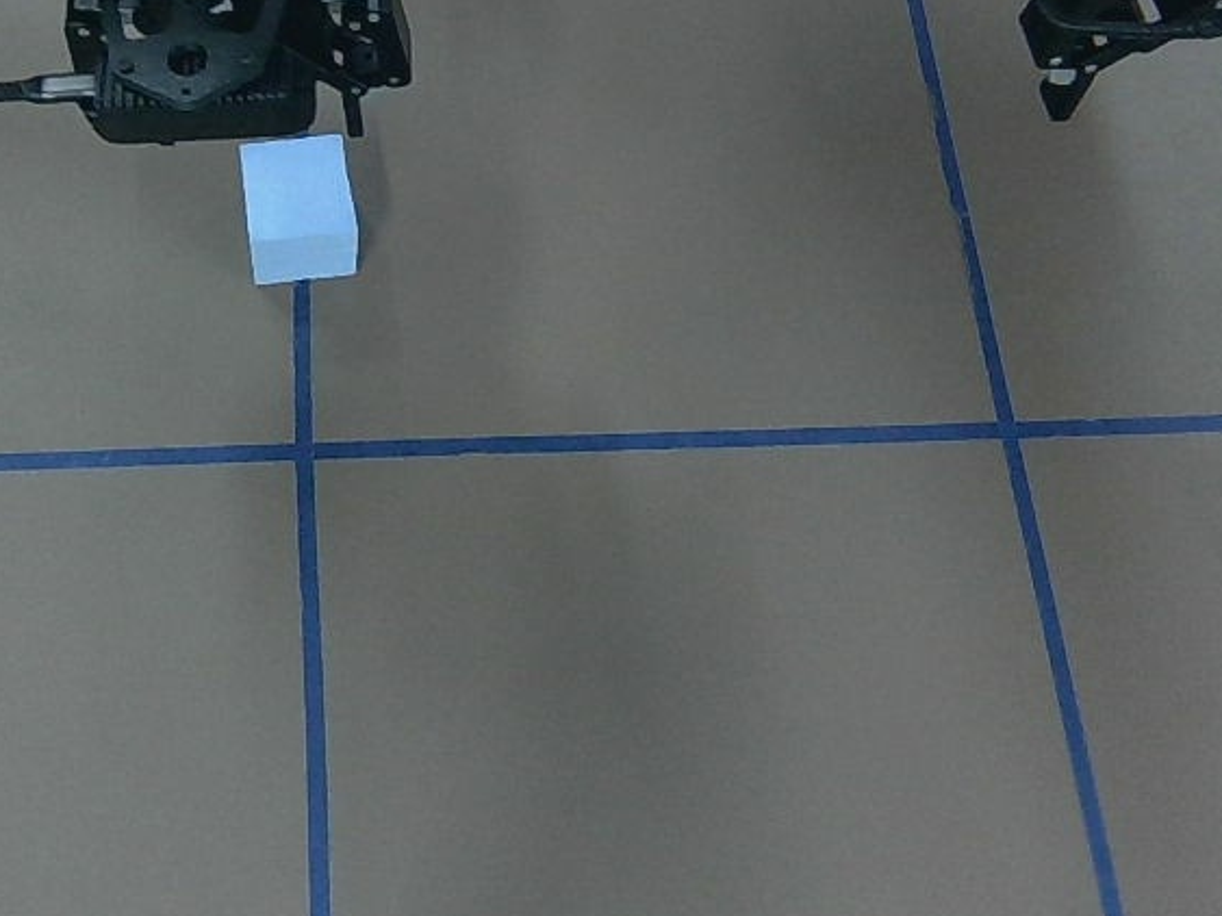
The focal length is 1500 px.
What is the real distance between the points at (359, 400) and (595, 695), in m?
0.20
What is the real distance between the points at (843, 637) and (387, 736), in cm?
25.1
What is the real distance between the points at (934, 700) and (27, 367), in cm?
52.5
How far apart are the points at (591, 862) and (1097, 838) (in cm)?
26.1
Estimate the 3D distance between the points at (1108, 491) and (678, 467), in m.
0.24
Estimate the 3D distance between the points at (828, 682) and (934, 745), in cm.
6.1
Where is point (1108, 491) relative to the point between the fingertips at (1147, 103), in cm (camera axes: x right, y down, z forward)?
5.3, 20.3, 15.3
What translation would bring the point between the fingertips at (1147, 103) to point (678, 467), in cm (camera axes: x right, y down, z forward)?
-19.1, 18.9, 14.8
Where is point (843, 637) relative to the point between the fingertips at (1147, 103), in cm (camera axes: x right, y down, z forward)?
-10.8, 27.6, 11.3
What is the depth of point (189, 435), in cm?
83.9
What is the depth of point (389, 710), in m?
0.78
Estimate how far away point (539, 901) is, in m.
0.74
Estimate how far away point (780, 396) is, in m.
0.86
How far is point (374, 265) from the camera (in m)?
0.88
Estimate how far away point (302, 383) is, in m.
0.85
